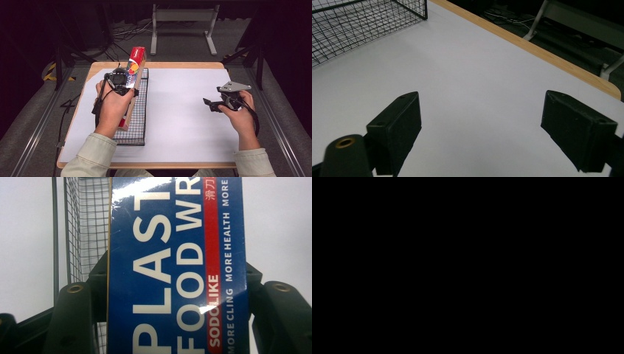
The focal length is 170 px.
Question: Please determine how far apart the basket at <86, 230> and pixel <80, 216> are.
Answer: 27mm

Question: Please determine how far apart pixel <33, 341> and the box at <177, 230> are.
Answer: 74mm

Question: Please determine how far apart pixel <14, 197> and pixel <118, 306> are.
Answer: 316mm

